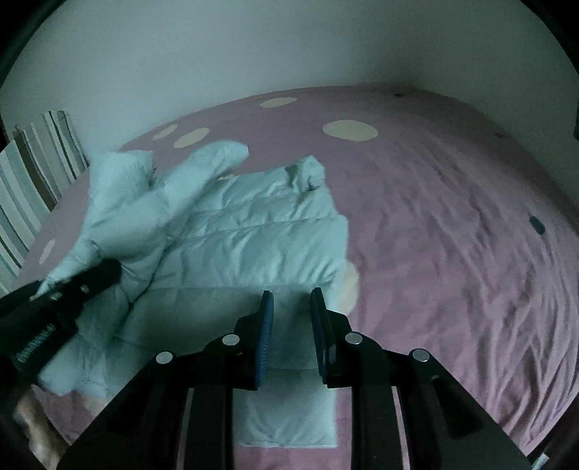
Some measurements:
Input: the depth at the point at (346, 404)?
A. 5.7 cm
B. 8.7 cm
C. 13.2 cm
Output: C.
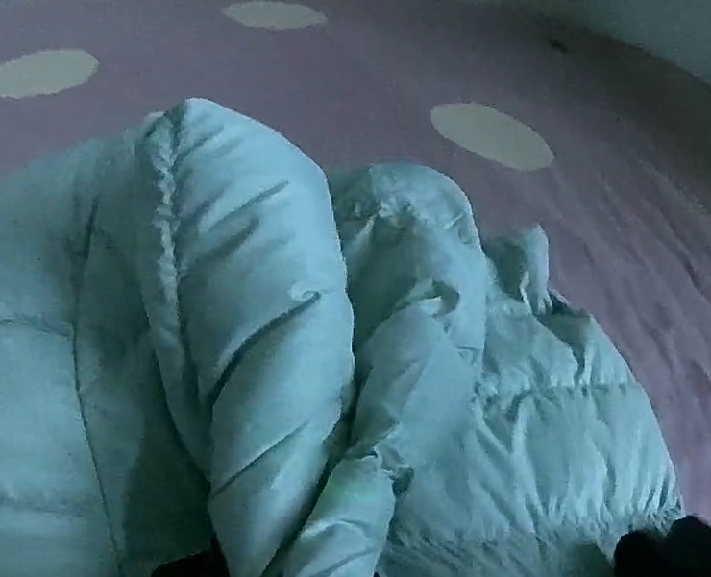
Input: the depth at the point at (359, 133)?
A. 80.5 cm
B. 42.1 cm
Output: B.
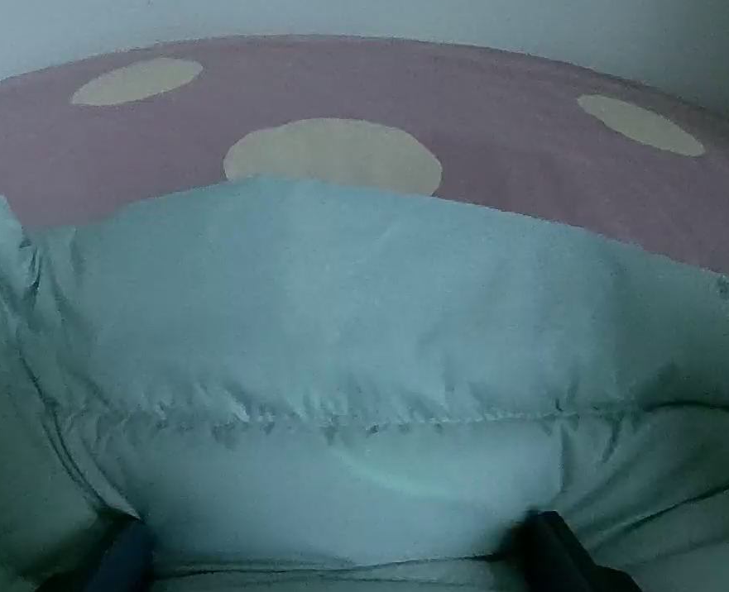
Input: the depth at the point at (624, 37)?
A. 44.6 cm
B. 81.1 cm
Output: A.
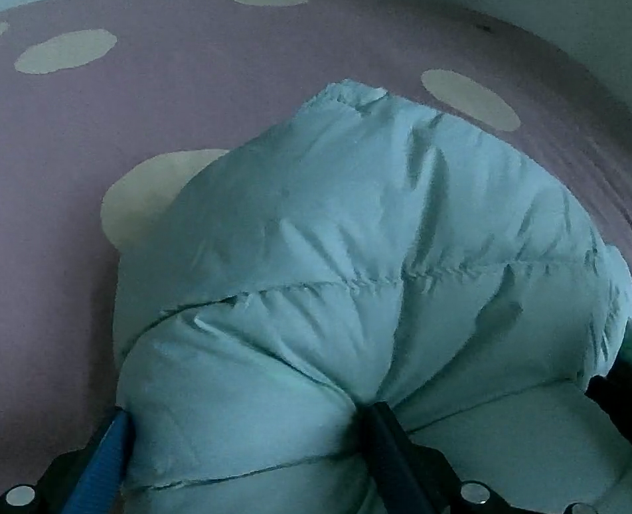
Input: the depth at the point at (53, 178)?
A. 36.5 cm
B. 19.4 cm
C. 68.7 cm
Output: B.
